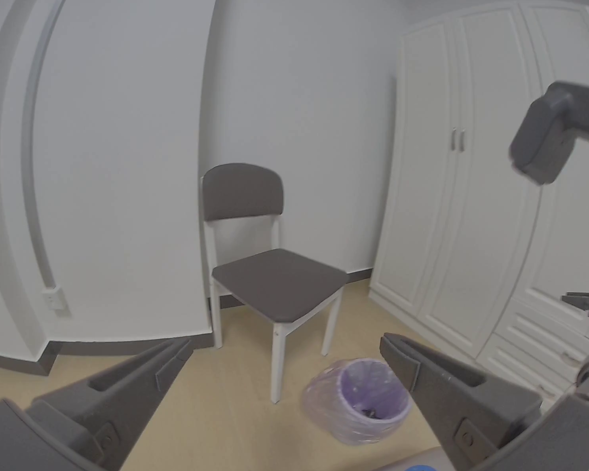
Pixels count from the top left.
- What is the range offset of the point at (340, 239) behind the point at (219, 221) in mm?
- 389 millimetres more distance.
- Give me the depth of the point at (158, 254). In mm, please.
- Approximately 637 millimetres.
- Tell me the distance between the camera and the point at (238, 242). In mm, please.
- Its depth is about 1059 millimetres.
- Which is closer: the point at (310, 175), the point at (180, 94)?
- The point at (180, 94) is closest.
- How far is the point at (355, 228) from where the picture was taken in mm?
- Depth: 1392 millimetres.
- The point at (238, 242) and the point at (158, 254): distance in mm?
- Roughly 464 millimetres.
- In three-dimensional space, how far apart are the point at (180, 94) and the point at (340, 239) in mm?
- About 1177 millimetres apart.
